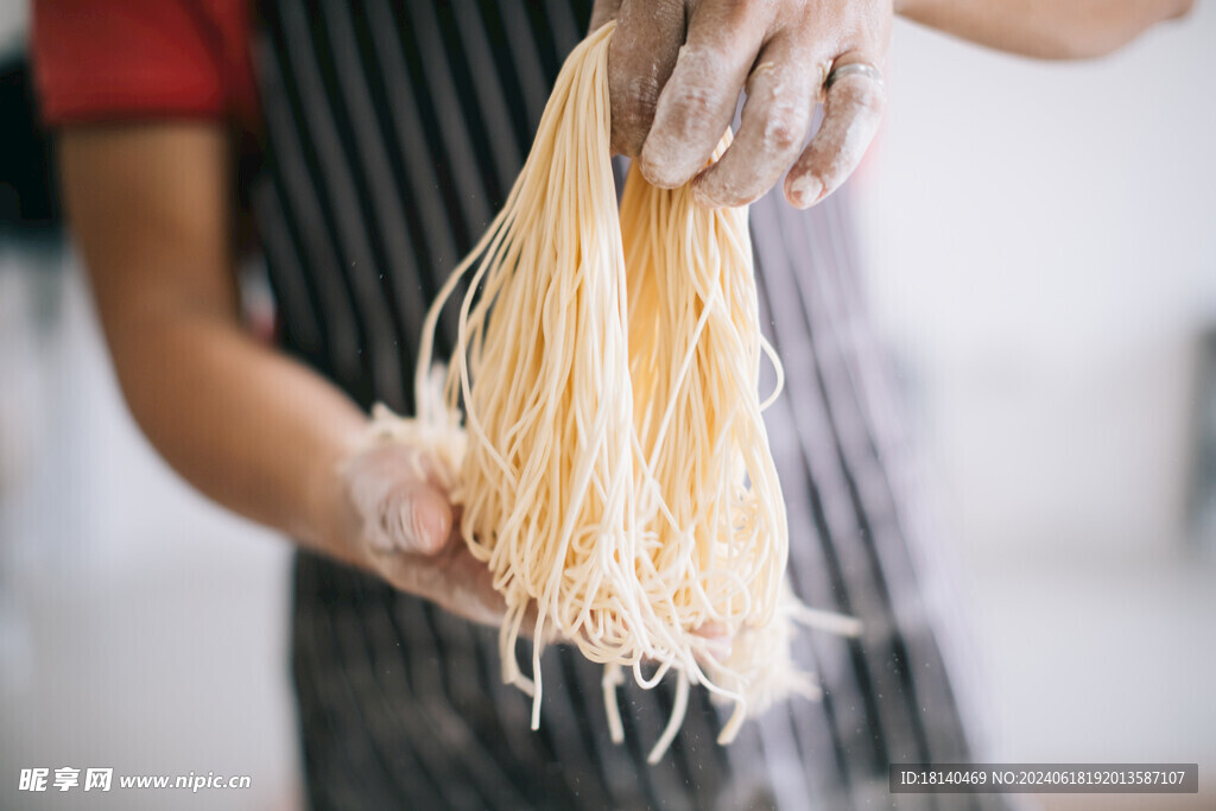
the fresh egg noodle at pixel (619, 425) depth from viewpoint (inches) = 11.3
distance from camera to point (432, 255) (inches) = 16.0
3D dist the fresh egg noodle at pixel (619, 425) to point (789, 120) (inches) = 4.6
range point (432, 255) to point (616, 134) (inches) = 6.1
distance from camera to point (789, 120) (inches) = 10.0
